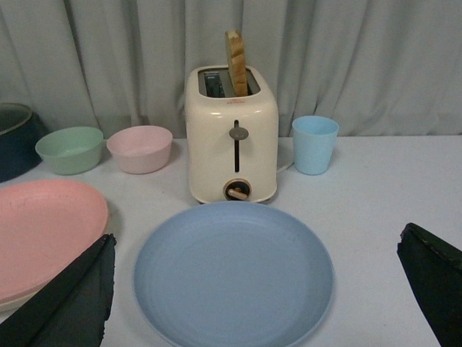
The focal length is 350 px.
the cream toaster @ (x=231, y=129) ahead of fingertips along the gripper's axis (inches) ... 13.0
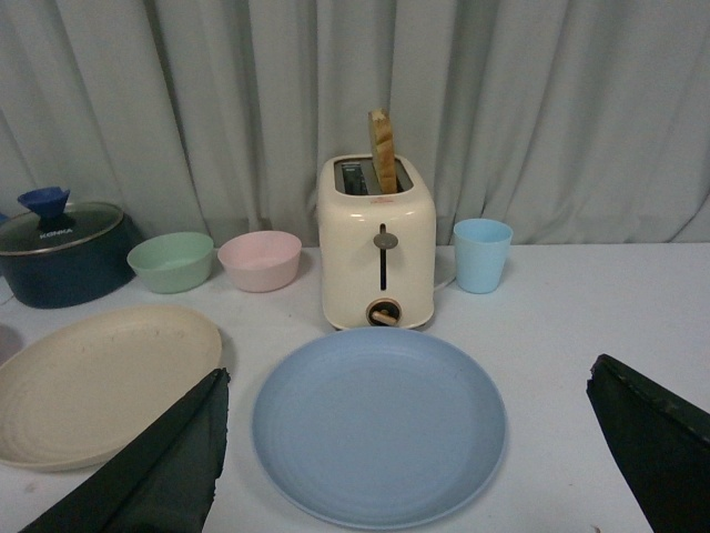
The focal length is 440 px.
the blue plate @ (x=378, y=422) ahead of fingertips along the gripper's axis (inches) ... 8.2
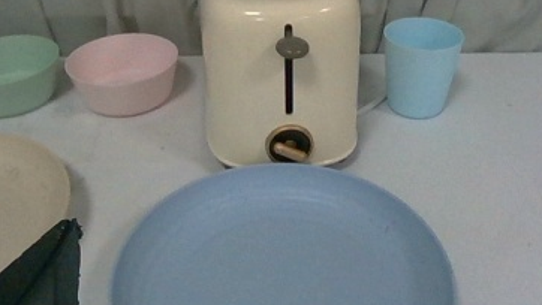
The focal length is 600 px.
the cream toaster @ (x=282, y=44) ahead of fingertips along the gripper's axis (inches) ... 12.8
